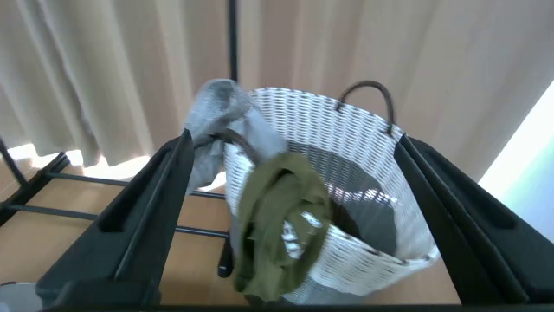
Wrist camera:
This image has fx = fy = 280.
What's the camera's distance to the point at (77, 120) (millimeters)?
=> 927
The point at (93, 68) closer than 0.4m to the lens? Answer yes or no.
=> No.
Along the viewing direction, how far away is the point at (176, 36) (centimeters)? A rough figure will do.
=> 76
